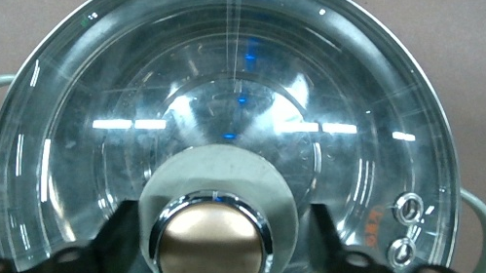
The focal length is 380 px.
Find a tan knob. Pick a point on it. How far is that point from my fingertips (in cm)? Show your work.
Where the fingertips would meet: pixel (223, 230), depth ≈ 16.4 cm
Tan knob: pixel (210, 252), depth ≈ 13.0 cm
Ahead = object depth - fingertip depth = 13.0 - 16.4 = -3.4 cm
Right of the fingertips ≈ -0.2 cm
Down from the fingertips ≈ -0.5 cm
Distance = √(ahead² + right² + down²) = √((-3.4)² + (-0.2)² + (-0.5)²) = 3.4 cm
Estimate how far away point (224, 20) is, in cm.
19.6
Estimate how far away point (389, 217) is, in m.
0.194
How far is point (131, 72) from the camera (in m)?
0.203
